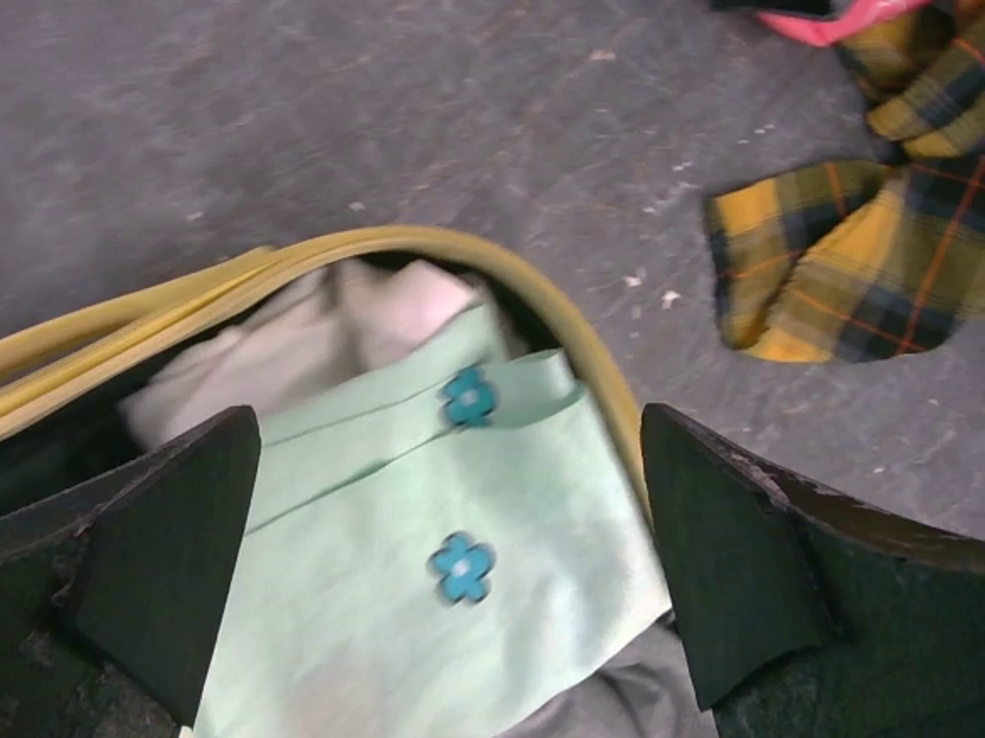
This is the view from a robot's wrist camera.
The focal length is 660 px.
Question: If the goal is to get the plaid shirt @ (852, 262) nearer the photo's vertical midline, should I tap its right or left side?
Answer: right

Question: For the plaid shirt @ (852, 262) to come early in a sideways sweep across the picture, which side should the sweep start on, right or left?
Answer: right

